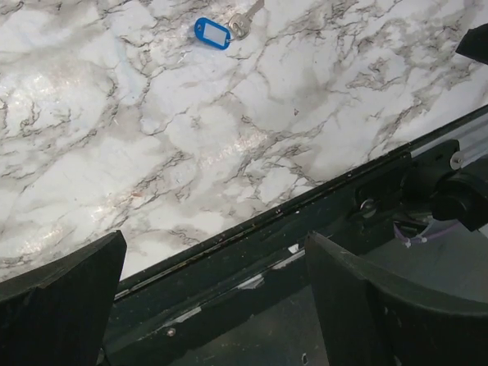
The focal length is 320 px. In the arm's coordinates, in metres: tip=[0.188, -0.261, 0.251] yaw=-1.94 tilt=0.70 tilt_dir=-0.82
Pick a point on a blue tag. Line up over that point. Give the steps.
Blue tag: pixel (210, 32)
Going straight down, the gripper lands at: (150, 167)
Offset right in the image: about 0.069 m
Offset up in the image: about 0.143 m
Image right, in the arm's axes = (cos(yaw), sin(yaw)) = (cos(-1.94), sin(-1.94)) = (-0.361, -0.933)
Image up, in the arm's axes = (-sin(yaw), cos(yaw)) = (0.933, -0.361)
Move = offset right * image right + offset up * image up = 0.069 * (-0.361, -0.933) + 0.143 * (0.933, -0.361) = (0.109, -0.116) m
Target = tip + move = (0.188, -0.261) + (0.109, -0.116) = (0.297, -0.377) m
Length of the move = sqrt(0.109^2 + (-0.116)^2) = 0.159 m
Lined up before moving (within 0.02 m)? 0.159 >= 0.02, so no
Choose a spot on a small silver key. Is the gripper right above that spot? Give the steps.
Small silver key: pixel (239, 24)
Going straight down, the gripper lands at: (150, 167)
Offset right in the image: about 0.105 m
Offset up in the image: about 0.155 m
Image right, in the arm's axes = (cos(yaw), sin(yaw)) = (cos(-1.94), sin(-1.94)) = (-0.361, -0.933)
Image up, in the arm's axes = (-sin(yaw), cos(yaw)) = (0.933, -0.361)
Move = offset right * image right + offset up * image up = 0.105 * (-0.361, -0.933) + 0.155 * (0.933, -0.361) = (0.107, -0.154) m
Target = tip + move = (0.188, -0.261) + (0.107, -0.154) = (0.295, -0.415) m
Length of the move = sqrt(0.107^2 + (-0.154)^2) = 0.188 m
Lined up (within 0.02 m)? 0.188 >= 0.02, so no
